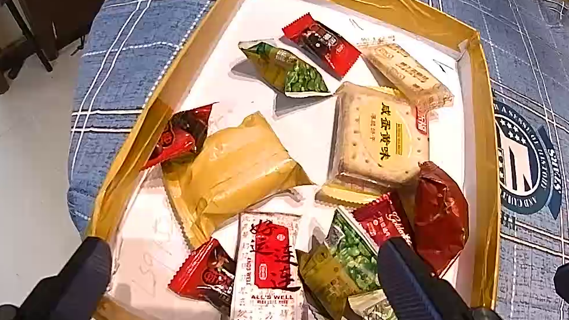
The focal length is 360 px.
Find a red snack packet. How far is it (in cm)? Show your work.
Location: (329, 48)
Endpoints: (293, 21), (352, 65)
Apparent span = sqrt((352 - 293)**2 + (65 - 21)**2) = 74 px
Actual span ~ 6.2 cm
Distance = focal length * actual span / apparent span = 360 * 6.2 / 74 = 30.2 cm
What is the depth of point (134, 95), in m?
0.276
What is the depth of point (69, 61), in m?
1.281
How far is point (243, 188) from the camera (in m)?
0.196
